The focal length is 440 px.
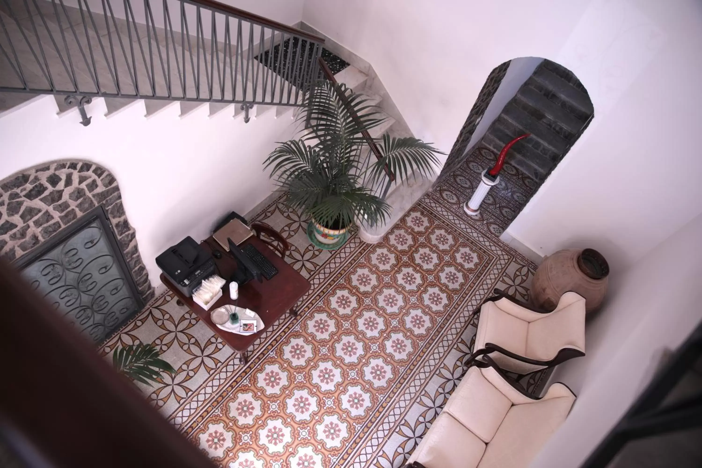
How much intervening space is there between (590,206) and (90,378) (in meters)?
4.62

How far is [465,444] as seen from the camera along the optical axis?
3205mm

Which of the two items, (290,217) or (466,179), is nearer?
(290,217)

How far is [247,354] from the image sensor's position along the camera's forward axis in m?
3.84

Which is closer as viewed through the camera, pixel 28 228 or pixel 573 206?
pixel 28 228

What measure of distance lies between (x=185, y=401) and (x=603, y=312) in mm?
3715

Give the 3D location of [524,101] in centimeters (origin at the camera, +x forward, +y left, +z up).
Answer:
(598, -238, 181)

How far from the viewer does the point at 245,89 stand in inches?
124

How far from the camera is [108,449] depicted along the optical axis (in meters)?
0.23

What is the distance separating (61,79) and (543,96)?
5.63 m

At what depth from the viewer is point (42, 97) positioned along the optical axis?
2055 millimetres

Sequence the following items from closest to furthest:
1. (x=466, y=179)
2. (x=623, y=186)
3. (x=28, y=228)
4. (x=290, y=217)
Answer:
(x=28, y=228) → (x=623, y=186) → (x=290, y=217) → (x=466, y=179)

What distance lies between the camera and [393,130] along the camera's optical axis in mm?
5117

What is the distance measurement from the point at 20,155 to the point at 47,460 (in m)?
2.45

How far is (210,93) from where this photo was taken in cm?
285

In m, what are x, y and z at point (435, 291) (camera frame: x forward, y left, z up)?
(4.55, -0.88, -0.60)

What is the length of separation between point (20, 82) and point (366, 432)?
131 inches

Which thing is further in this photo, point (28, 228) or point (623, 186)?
point (623, 186)

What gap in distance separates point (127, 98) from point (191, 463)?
2645mm

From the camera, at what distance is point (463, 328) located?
434 cm

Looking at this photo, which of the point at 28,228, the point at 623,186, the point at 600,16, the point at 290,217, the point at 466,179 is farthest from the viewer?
the point at 466,179

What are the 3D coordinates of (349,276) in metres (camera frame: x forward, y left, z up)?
(4.48, 0.02, -0.43)

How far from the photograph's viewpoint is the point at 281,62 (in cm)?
327
